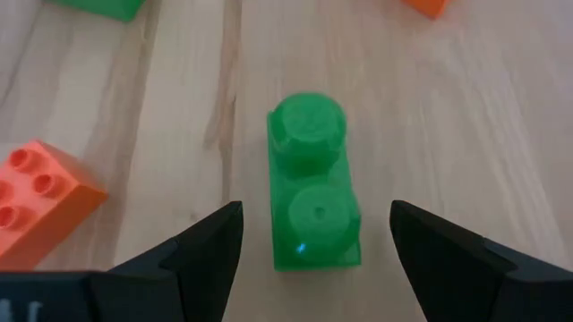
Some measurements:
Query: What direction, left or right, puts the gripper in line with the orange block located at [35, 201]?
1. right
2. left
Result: 2
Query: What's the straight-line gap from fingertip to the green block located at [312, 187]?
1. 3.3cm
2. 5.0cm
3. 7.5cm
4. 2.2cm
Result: 4
